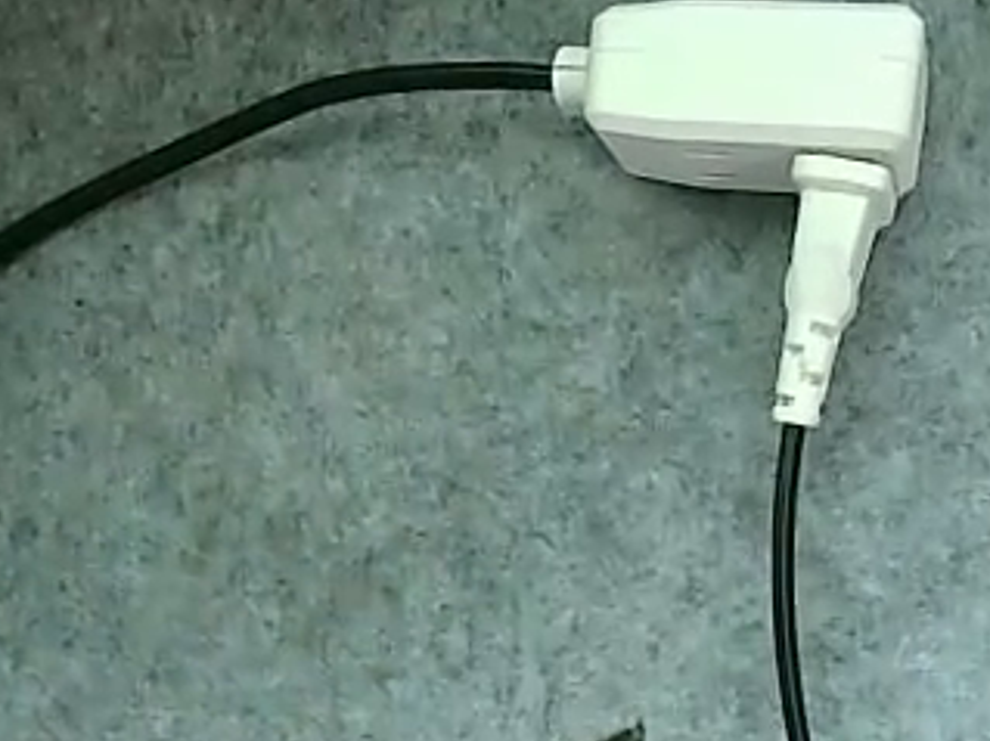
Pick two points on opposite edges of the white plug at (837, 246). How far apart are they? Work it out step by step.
True size: about 3.5 cm
Edge pixels: (825, 400), (845, 159)
Apparent size = sqrt((845 - 825)^2 + (400 - 159)^2) = 242 px
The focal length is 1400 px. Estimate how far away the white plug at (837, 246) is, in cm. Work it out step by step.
Distance = focal length * true size / apparent size = 1400 * 3.5 / 242 = 20.2 cm
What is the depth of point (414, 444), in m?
0.243
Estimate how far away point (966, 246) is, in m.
0.223
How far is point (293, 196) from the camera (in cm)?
24.6
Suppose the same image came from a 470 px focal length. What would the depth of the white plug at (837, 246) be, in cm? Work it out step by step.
Distance = focal length * true size / apparent size = 470 * 3.5 / 242 = 6.8 cm
